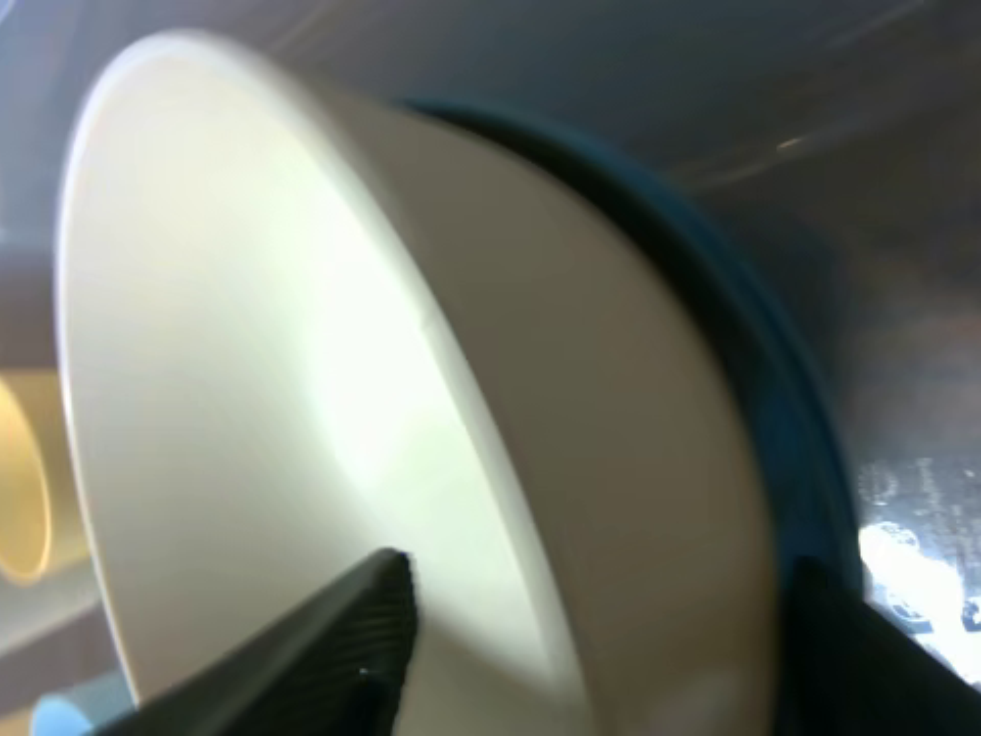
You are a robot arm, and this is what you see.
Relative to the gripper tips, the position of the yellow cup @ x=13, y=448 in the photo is higher.
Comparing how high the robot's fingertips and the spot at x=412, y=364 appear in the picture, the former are lower.
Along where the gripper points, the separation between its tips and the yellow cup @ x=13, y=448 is 144 mm.
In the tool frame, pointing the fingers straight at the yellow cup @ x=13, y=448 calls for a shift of 224 mm left and 63 mm down.
